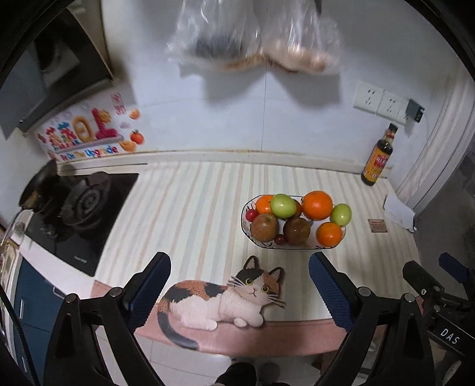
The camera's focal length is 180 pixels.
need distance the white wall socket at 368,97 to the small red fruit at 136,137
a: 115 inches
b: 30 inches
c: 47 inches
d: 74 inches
b

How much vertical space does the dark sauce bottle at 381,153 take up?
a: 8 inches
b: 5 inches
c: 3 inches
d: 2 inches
a

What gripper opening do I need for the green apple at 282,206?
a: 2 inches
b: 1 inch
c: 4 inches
a

